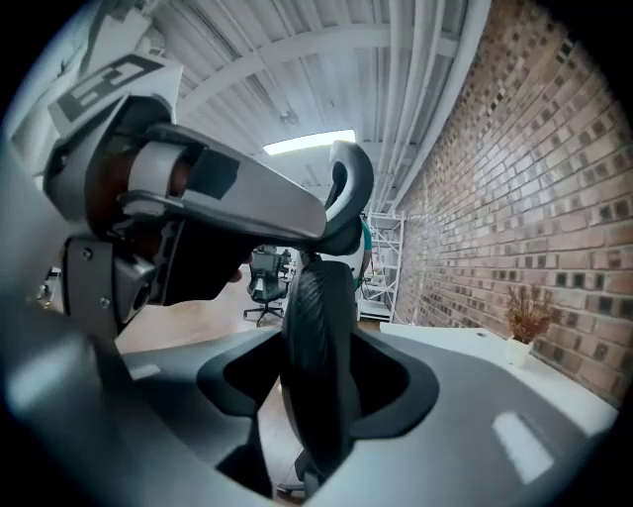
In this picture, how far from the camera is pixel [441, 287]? about 1.02 m
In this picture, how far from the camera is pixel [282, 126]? about 1.83 m
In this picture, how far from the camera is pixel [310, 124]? about 1.77 m
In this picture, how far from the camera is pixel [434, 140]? about 1.08 m
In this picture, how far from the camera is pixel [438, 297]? about 1.04 m
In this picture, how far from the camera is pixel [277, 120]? about 1.70 m
